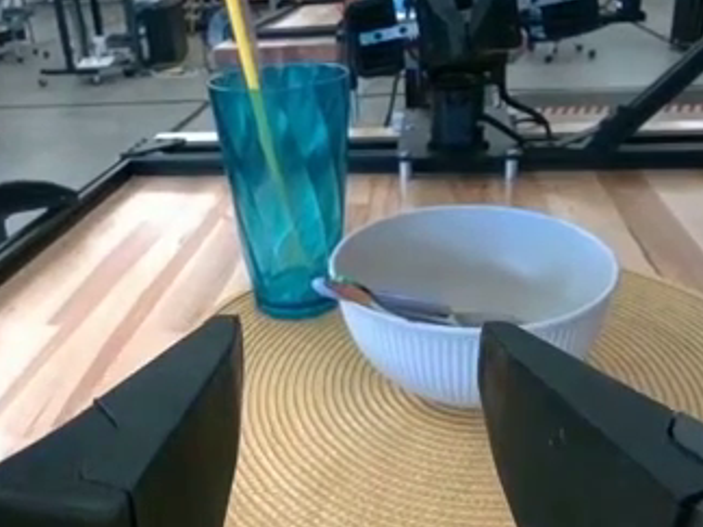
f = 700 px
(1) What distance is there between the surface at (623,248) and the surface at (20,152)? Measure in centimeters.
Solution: The distance is about 461.4 centimeters.
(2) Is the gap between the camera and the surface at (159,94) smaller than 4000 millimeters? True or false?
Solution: False.
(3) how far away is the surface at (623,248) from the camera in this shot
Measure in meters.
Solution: Somewhere near 0.583 meters.
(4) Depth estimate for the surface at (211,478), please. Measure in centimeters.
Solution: 8.5 centimeters from the camera.
